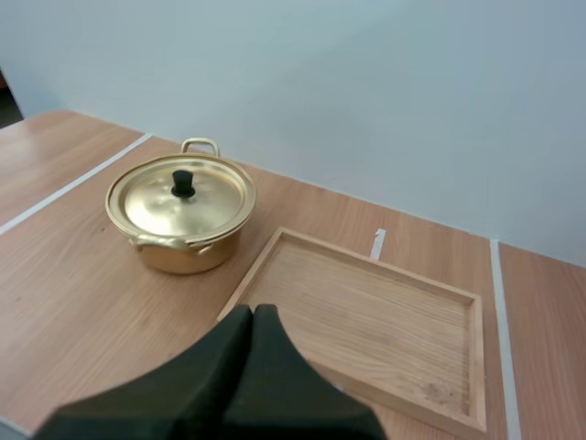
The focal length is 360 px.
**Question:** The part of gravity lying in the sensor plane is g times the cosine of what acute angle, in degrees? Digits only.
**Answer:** 40

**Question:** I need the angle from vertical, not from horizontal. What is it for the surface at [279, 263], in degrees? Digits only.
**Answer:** 89

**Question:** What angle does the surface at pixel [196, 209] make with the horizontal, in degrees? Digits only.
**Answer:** 7

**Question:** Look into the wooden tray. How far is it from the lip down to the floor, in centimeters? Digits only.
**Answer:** 1.6

